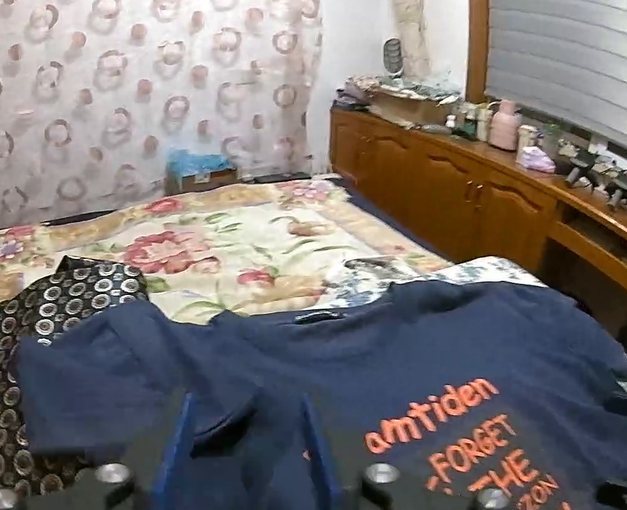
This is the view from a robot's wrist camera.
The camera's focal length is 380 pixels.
Prompt: Depth reading at the spot at 543,204? Reply in plain English.
Response: I'd say 1.26 m.

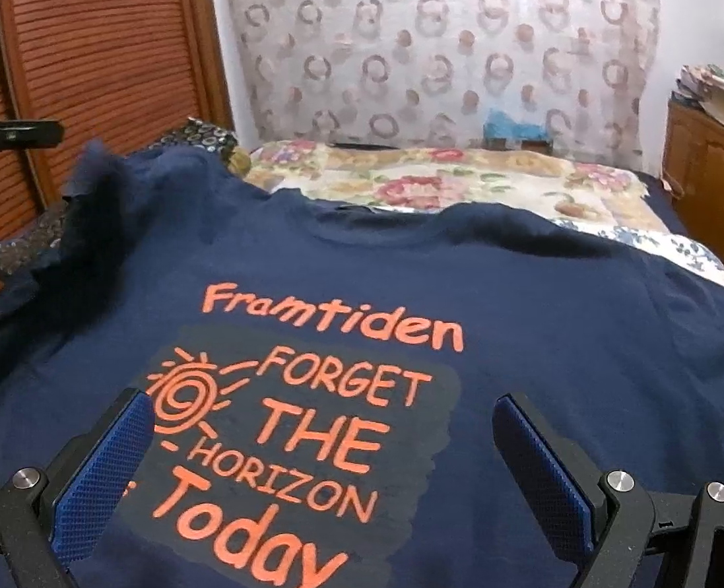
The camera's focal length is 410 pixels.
Prompt: Depth reading at the spot at 373,421? Reply in plain English.
Response: I'd say 0.20 m.

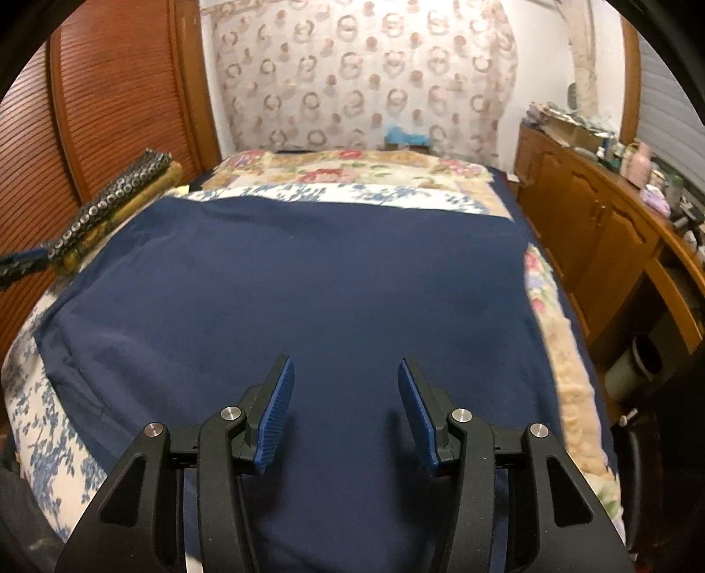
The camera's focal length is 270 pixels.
Prompt: Depth reading at the spot at 384,158? Reply in plain English.
Response: I'd say 1.24 m.

